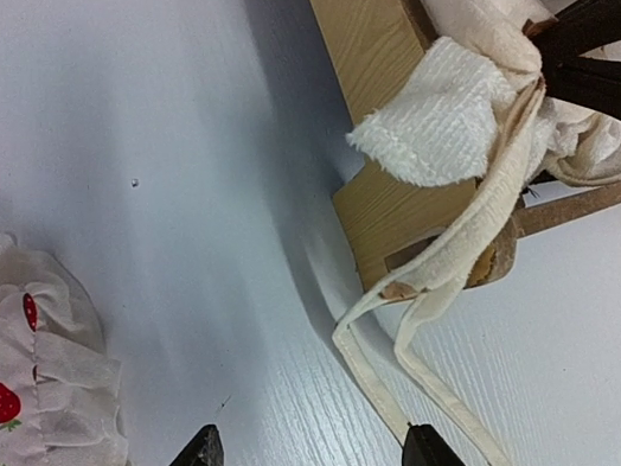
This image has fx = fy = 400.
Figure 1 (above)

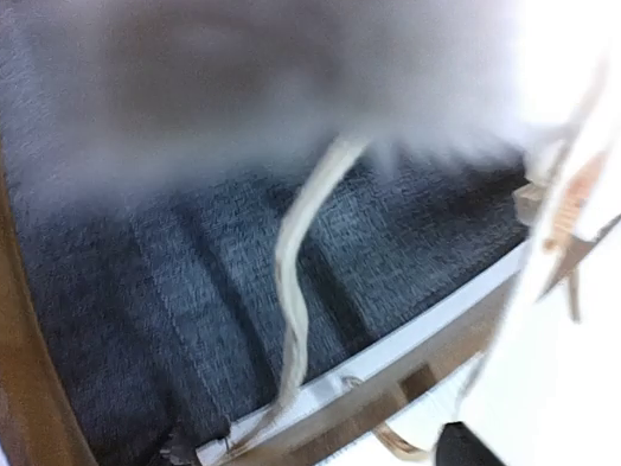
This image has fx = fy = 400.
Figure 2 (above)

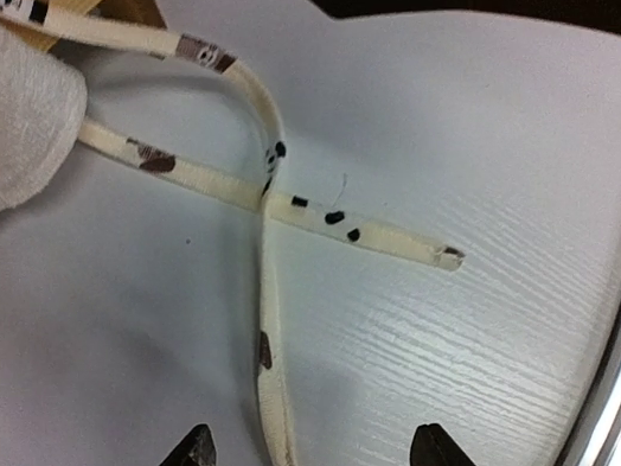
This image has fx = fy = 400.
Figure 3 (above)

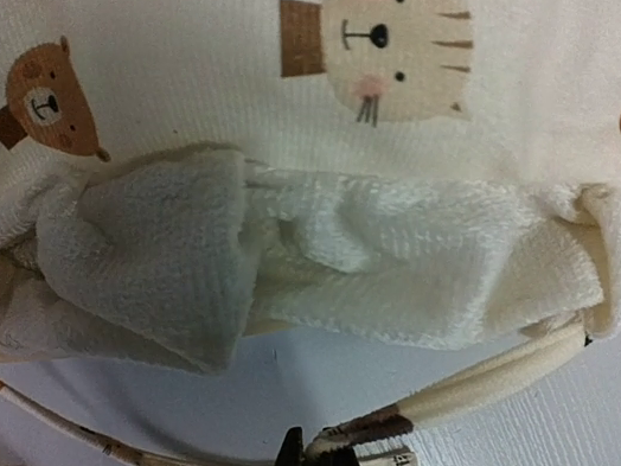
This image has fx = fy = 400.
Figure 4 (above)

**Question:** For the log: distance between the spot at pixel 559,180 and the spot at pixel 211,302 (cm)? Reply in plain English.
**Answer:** The distance from the spot at pixel 559,180 to the spot at pixel 211,302 is 7 cm.

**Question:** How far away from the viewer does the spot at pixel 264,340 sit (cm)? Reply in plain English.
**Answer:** From the lens, the spot at pixel 264,340 is about 18 cm away.

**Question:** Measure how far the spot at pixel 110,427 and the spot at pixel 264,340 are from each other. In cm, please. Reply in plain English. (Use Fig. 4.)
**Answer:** Measured point to point, the spot at pixel 110,427 and the spot at pixel 264,340 are 9 cm apart.

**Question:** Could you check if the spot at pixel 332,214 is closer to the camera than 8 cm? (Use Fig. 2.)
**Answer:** Nope.

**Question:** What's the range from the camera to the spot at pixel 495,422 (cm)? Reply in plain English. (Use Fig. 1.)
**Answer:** From where the picture was taken, the spot at pixel 495,422 is about 21 cm away.

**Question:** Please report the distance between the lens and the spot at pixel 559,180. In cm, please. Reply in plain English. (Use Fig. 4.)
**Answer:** The z-distance from the camera to the spot at pixel 559,180 is 7 cm.

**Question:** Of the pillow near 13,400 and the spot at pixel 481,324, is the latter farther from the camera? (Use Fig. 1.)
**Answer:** Yep.

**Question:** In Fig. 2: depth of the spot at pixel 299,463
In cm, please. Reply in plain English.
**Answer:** The spot at pixel 299,463 sits 11 cm from the camera.

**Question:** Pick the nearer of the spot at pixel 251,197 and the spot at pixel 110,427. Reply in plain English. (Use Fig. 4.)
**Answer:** The nearer to the camera, of the spot at pixel 251,197 and the spot at pixel 110,427, is the spot at pixel 251,197.

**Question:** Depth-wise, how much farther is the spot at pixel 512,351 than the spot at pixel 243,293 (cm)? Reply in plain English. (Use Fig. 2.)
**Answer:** The distance from the camera to the spot at pixel 512,351 exceeds that to the spot at pixel 243,293 by 8 cm.

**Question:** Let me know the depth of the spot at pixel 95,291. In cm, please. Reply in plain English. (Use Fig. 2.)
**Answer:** The distance between the camera and the spot at pixel 95,291 comes out to 14 cm.

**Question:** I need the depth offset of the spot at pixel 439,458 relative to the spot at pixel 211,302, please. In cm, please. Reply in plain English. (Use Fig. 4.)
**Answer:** Depth-wise, the spot at pixel 439,458 exceeds the spot at pixel 211,302 by 9 cm.

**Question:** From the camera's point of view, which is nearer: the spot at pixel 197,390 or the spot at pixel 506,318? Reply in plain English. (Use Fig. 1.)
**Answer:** In the comparison between the spot at pixel 197,390 and the spot at pixel 506,318, the closer to the camera is the spot at pixel 197,390.

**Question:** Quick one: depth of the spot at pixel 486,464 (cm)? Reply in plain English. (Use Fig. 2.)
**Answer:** The distance from the camera to the spot at pixel 486,464 is 7 cm.

